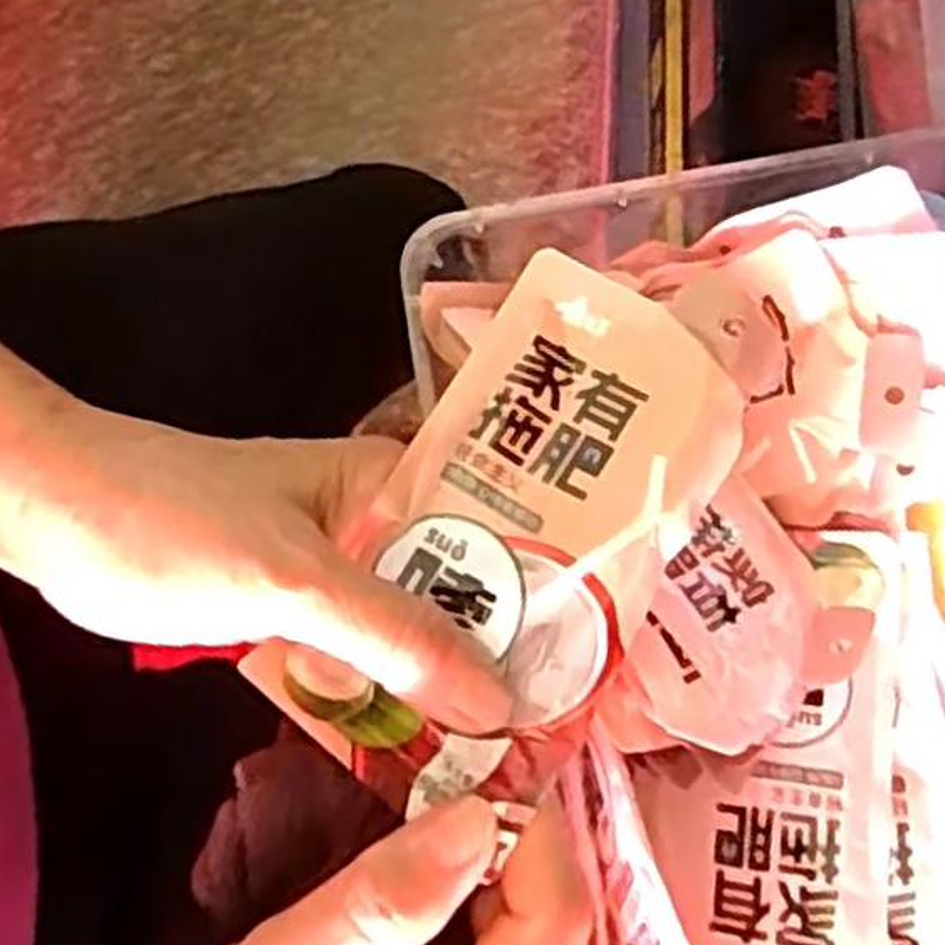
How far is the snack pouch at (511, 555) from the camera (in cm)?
27.6
